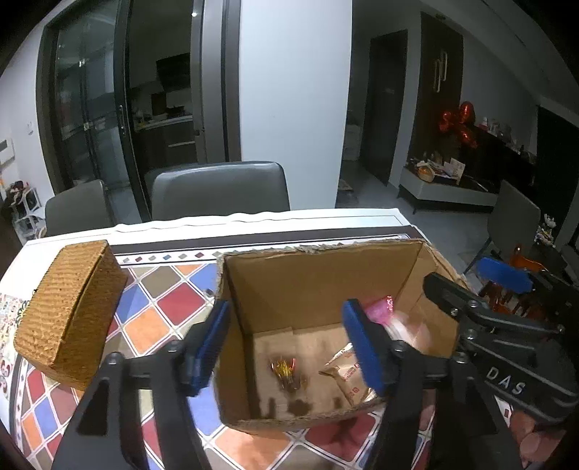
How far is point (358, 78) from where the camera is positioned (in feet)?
8.227

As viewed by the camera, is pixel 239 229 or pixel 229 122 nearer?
pixel 239 229

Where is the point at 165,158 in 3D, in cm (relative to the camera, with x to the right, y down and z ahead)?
(-178.7, -129.3, 274.1)

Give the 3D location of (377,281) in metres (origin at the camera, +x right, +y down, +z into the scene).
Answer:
(0.110, 0.043, 0.253)

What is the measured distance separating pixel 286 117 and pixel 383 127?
6.793ft

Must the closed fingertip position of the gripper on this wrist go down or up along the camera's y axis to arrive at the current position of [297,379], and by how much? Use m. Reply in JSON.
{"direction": "down", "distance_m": 0.128}

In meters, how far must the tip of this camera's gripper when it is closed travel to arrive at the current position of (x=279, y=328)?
0.173

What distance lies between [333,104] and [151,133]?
2754mm

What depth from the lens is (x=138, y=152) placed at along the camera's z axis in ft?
3.843

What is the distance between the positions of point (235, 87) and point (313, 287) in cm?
112.4

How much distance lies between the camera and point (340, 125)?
3.641 feet

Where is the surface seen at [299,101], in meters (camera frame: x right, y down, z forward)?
(0.065, -0.769, 1.000)

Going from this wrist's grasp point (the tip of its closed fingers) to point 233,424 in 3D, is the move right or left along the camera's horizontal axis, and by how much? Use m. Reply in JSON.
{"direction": "left", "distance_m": 0.029}

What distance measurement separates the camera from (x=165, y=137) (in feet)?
8.406

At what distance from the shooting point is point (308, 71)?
0.892 metres

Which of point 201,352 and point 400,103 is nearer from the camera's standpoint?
point 201,352

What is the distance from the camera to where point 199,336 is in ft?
0.285

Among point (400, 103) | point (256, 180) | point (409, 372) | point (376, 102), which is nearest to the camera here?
point (409, 372)

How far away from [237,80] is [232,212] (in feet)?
2.715

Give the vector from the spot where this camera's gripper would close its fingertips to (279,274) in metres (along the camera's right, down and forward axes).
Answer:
(-0.007, -0.007, 0.088)

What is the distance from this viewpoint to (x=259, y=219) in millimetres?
525

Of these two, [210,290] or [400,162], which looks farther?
[400,162]

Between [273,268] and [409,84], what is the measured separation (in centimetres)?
264.1

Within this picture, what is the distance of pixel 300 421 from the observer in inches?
3.76

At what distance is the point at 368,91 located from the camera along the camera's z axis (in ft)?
8.393

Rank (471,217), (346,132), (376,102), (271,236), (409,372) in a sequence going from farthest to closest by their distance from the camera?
(346,132), (376,102), (471,217), (271,236), (409,372)

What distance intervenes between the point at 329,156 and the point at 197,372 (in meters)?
1.327
